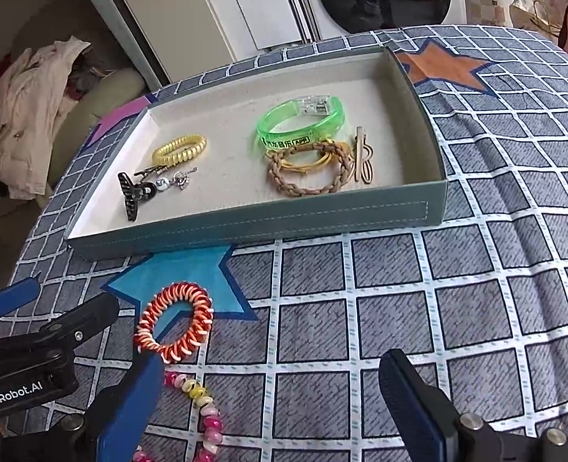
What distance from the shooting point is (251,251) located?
0.214m

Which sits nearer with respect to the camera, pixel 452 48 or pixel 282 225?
pixel 282 225

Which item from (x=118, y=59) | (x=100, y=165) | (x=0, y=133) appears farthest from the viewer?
(x=118, y=59)

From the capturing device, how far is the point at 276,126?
0.968 ft

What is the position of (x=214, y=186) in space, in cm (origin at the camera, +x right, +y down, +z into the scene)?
(-5.7, -3.7, 26.6)

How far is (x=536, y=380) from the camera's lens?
0.112 meters

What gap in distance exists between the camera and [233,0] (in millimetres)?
1048

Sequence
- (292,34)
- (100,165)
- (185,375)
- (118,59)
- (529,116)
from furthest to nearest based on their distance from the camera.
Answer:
(292,34) > (118,59) > (100,165) > (529,116) > (185,375)

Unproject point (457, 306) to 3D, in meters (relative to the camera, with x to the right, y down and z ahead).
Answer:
(0.091, 0.037, 0.152)

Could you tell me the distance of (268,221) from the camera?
0.198m

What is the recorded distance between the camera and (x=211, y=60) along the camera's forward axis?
1005 mm

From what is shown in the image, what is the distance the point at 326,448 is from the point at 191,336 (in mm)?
97

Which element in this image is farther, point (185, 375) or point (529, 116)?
point (529, 116)

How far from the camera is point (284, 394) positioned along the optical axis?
0.491ft

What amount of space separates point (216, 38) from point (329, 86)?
32.27 inches

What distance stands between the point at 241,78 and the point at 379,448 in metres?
0.352

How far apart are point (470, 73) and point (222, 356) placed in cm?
35.9

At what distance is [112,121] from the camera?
491mm

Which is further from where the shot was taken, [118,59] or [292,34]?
[292,34]

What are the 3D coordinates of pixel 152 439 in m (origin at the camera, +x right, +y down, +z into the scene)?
(-0.074, 0.116, 0.149)

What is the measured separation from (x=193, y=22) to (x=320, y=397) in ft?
3.619

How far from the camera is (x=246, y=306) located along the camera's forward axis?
190 millimetres

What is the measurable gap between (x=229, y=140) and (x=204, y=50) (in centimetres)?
87.6
